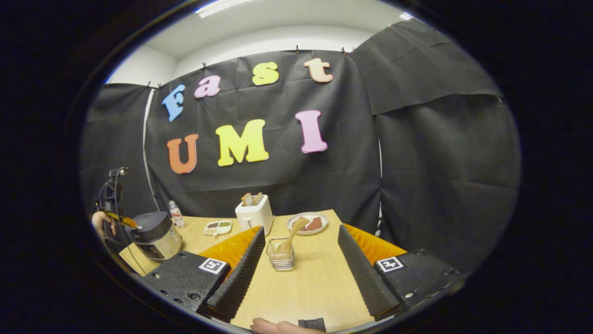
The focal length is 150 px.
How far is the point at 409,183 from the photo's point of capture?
682 mm

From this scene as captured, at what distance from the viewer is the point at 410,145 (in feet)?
2.114

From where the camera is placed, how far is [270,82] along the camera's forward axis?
89.3 centimetres

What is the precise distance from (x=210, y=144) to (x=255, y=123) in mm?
364

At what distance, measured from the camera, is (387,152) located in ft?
2.763

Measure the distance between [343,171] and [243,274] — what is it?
92.8cm

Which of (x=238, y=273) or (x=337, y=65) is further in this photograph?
(x=337, y=65)

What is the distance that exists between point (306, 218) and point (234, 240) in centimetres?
64.6

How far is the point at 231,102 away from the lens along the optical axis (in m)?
0.889

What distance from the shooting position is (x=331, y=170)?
0.932 m

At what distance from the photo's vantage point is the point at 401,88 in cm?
57.4

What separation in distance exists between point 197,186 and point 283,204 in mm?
643

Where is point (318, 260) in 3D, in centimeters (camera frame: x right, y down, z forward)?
(6.9, 34.3, 40.6)

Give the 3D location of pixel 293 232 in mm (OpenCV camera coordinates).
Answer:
(-13, 205, 395)

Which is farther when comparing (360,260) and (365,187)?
(365,187)

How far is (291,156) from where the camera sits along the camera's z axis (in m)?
0.917

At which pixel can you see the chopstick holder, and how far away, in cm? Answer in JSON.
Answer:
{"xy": [281, 255], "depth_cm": 36.5}

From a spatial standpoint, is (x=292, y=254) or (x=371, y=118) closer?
(x=292, y=254)

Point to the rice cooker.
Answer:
(155, 234)
